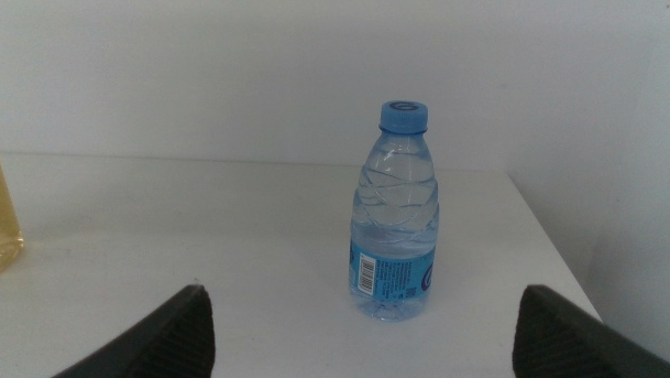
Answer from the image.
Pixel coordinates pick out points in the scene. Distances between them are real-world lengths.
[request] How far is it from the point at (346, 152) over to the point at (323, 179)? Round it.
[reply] They're about 5 cm apart.
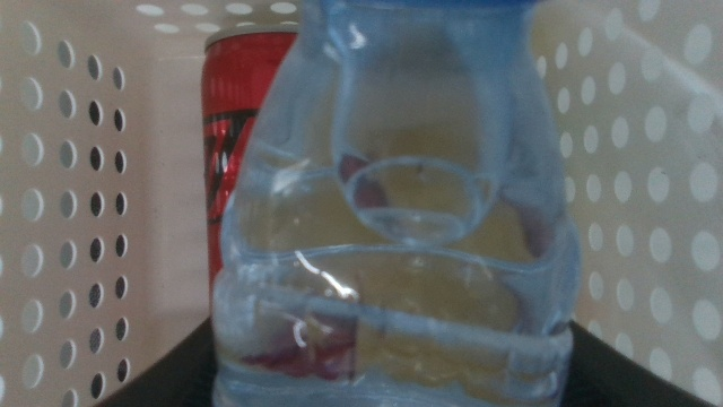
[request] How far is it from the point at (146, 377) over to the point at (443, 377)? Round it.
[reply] They're about 6 cm apart.
